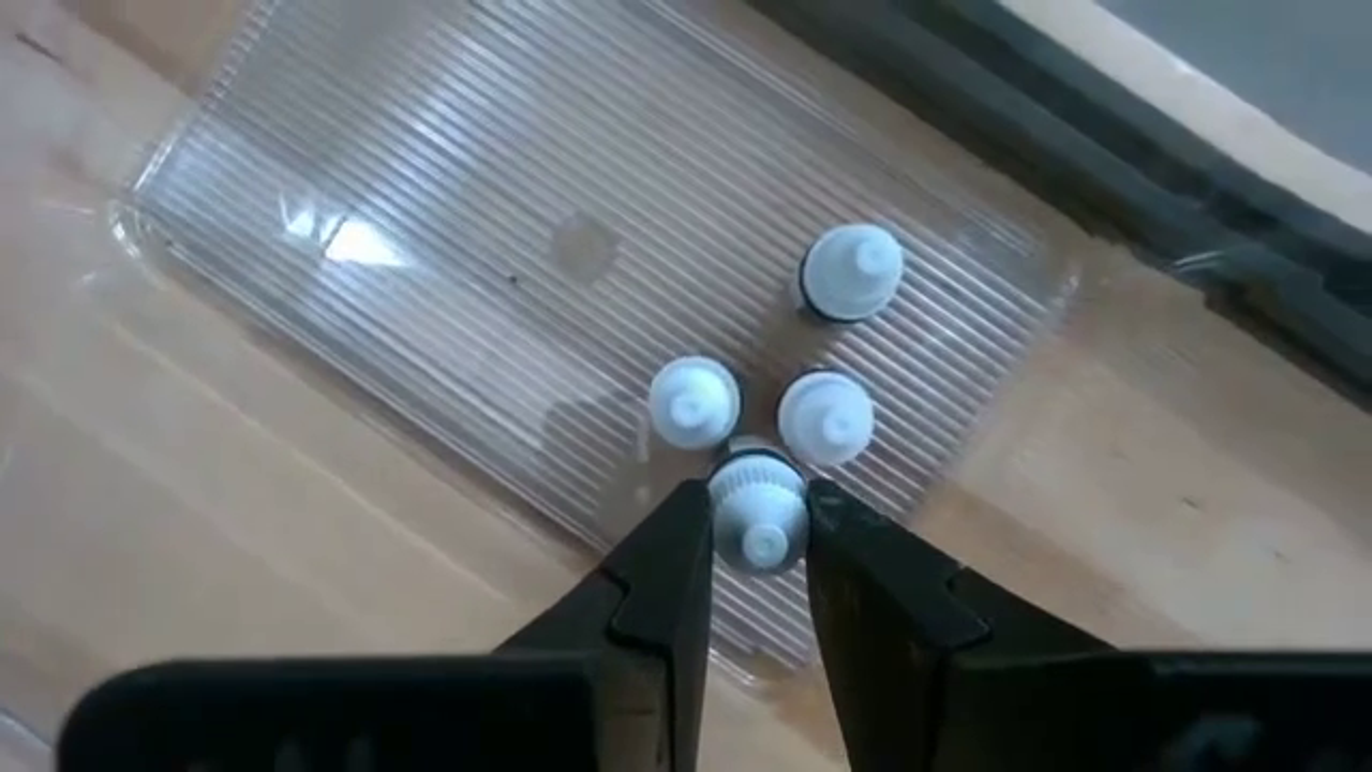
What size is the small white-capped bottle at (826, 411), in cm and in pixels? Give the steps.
Physical span ≈ 2.0 cm
Edges: (826, 369), (826, 464)
Span in pixels = 464 − 369 = 95 px
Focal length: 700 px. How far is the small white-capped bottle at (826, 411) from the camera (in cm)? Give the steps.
Depth = focal length × physical span ÷ span in pixels = 700 × 2.0 ÷ 95 = 14.7 cm
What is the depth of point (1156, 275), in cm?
15.9
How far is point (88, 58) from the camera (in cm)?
17.4
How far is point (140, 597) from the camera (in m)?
0.178
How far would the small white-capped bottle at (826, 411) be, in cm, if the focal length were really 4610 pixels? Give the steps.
Depth = focal length × physical span ÷ span in pixels = 4610 × 2.0 ÷ 95 = 97.1 cm
